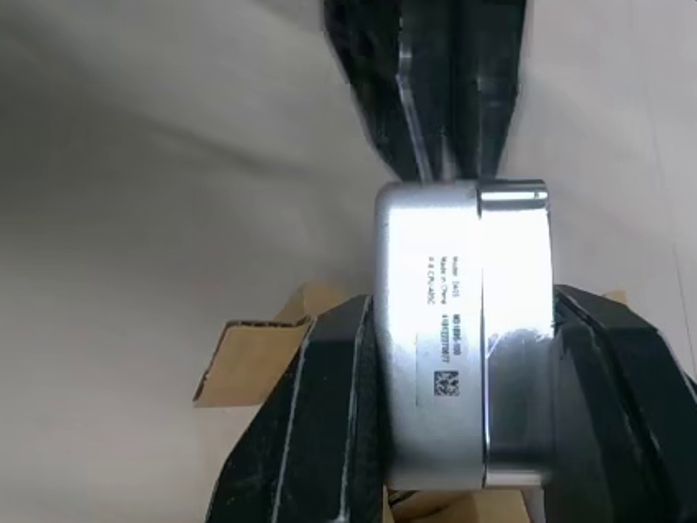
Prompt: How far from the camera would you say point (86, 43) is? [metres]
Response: Roughly 0.259 meters

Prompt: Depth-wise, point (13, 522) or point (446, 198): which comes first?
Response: Point (446, 198)

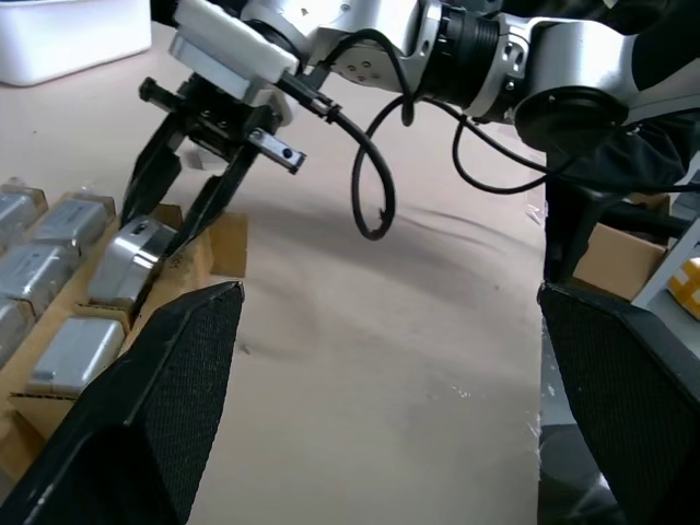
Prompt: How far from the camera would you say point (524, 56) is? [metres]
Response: Roughly 0.258 meters

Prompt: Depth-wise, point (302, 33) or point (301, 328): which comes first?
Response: Point (302, 33)

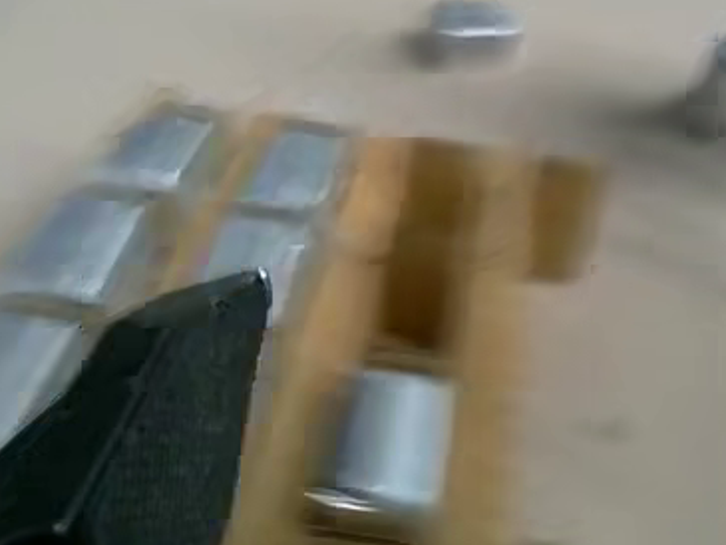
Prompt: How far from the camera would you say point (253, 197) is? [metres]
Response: Roughly 0.234 meters

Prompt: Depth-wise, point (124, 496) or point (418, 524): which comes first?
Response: Point (124, 496)

